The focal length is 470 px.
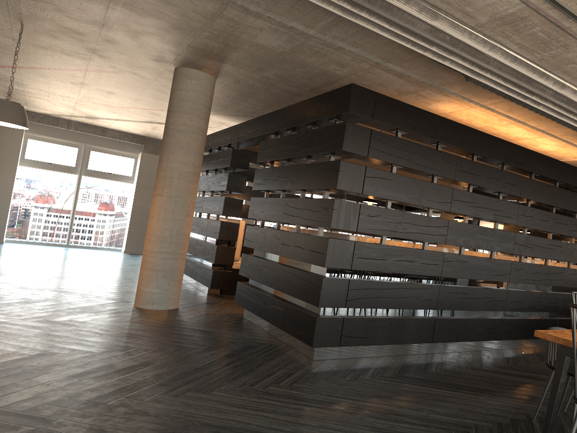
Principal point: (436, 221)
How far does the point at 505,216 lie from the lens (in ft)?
20.2

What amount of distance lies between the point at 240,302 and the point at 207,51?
312 cm

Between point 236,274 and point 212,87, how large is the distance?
10.2ft

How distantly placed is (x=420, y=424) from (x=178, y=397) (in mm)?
1667

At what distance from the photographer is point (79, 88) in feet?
26.1

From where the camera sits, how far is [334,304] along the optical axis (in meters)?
4.63

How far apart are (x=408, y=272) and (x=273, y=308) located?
1.62 m

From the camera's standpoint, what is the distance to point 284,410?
3.23 m

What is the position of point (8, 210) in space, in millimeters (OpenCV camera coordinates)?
(-9787, -256, 10707)

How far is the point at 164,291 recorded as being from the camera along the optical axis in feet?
19.5

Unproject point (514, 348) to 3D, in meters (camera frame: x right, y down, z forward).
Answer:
(1.07, 1.77, 6.50)

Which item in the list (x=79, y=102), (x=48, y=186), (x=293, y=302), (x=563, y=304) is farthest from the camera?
(x=48, y=186)

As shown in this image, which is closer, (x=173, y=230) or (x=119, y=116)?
(x=173, y=230)

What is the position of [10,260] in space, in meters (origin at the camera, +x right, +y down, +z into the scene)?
(-7.55, 0.70, 8.29)

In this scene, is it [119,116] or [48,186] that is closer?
[119,116]

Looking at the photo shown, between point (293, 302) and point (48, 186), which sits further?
point (48, 186)

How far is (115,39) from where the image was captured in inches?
210

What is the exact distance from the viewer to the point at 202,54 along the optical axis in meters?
5.44

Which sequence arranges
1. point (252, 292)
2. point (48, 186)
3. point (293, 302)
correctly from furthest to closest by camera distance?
point (48, 186) > point (252, 292) > point (293, 302)

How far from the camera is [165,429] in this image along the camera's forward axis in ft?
8.90

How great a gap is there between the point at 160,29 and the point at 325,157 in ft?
6.91

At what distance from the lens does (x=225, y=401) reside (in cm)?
325

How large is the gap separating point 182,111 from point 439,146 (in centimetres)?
336
